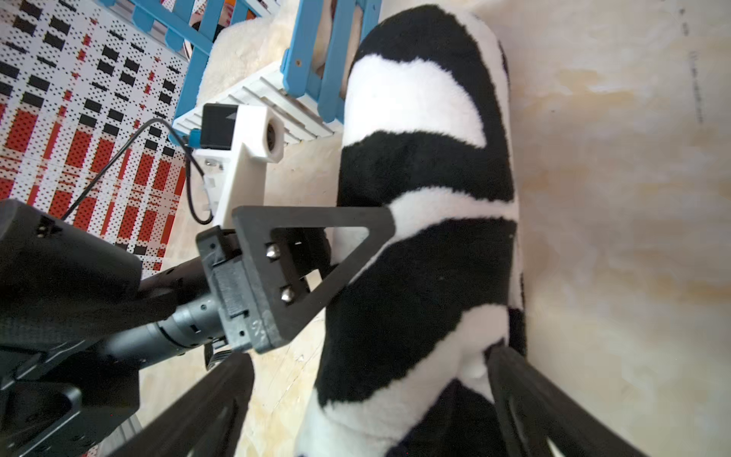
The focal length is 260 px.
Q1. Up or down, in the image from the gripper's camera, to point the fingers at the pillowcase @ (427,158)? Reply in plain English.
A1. From the wrist cam's viewpoint, getting the tool on the pillowcase @ (427,158) means going up.

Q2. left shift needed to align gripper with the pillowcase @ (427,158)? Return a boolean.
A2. false

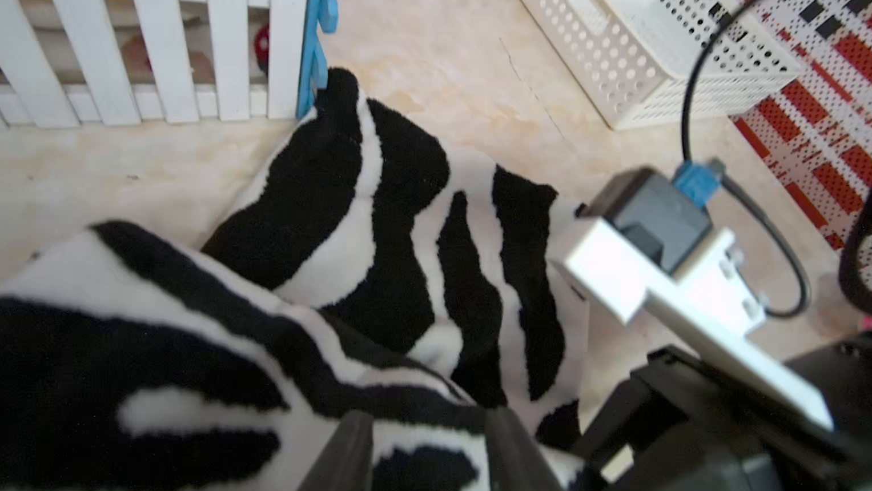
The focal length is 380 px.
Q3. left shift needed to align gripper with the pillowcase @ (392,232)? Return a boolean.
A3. true

